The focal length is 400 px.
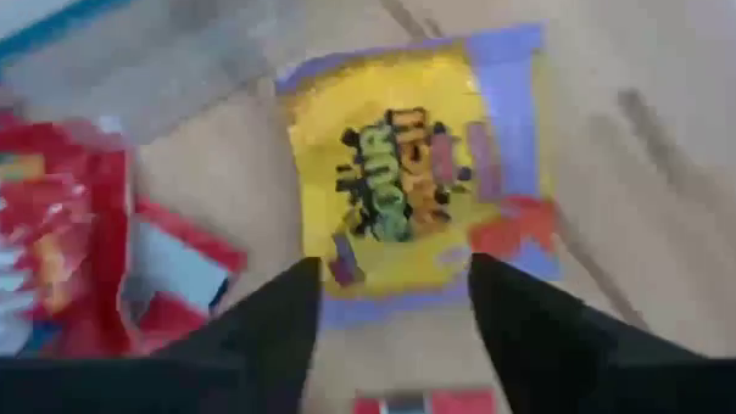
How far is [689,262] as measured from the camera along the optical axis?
0.136 m

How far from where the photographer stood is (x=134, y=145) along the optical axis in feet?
0.411

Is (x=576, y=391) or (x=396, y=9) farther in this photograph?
(x=396, y=9)

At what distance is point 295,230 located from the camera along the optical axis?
129 mm

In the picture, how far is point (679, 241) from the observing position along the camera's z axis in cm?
13.5

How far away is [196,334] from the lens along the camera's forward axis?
6.3 centimetres

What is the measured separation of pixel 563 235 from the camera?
0.438 feet

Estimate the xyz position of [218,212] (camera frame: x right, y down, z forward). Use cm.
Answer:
(-4.8, 0.2, 12.5)

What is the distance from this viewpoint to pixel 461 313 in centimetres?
13.2

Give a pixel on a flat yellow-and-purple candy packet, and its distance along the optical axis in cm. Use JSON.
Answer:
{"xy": [416, 178], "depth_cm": 12.4}

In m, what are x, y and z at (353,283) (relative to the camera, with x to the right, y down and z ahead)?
(-0.005, 0.024, 0.126)

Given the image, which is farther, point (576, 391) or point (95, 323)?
point (95, 323)

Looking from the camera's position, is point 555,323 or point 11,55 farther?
point 11,55

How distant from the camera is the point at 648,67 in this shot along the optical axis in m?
0.132

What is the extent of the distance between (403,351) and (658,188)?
0.103 metres

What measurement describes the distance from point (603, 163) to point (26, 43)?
188 millimetres

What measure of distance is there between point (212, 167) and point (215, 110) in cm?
1.9

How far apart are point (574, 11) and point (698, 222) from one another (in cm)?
8.4
